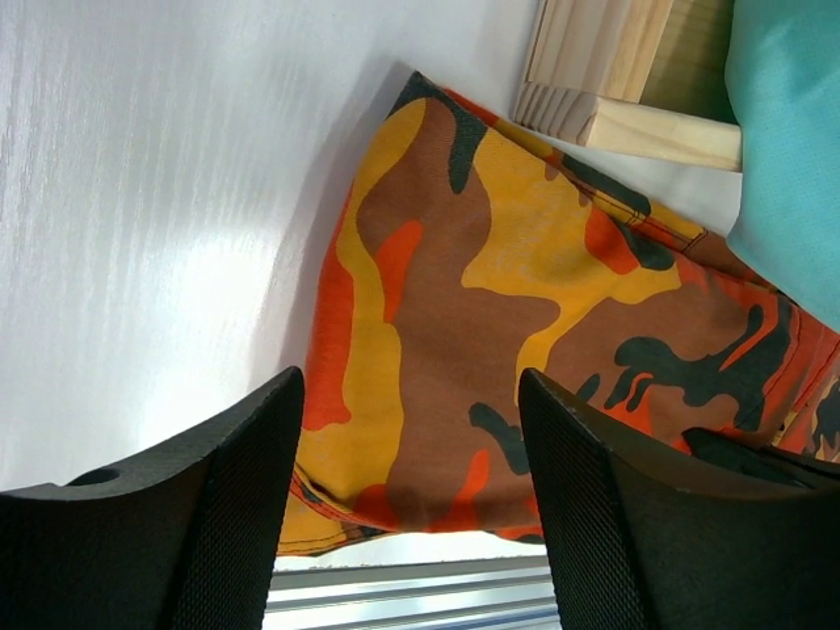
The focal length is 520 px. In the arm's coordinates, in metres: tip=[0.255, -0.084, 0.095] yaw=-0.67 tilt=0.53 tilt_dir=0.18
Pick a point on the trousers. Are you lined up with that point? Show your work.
Trousers: pixel (460, 289)
Spot straight below the gripper: (352, 294)
Gap right in the image ≈ 0.049 m
Gap up in the image ≈ -0.007 m
Image right, in the arm's axes = (cos(yaw), sin(yaw)) = (cos(-0.67), sin(-0.67)) = (0.784, -0.621)
Image up, in the arm's axes = (-sin(yaw), cos(yaw)) = (0.621, 0.784)
Move = gap right · image right + gap up · image up = 0.049 · (0.784, -0.621) + (-0.007) · (0.621, 0.784) = (0.034, -0.036) m
Goal = tip + move = (0.255, -0.084) + (0.034, -0.036) = (0.289, -0.120) m
Distance to move = √(0.034² + (-0.036)²) = 0.050 m
Lined up (within 0.02 m)? 0.050 ≥ 0.02, so no
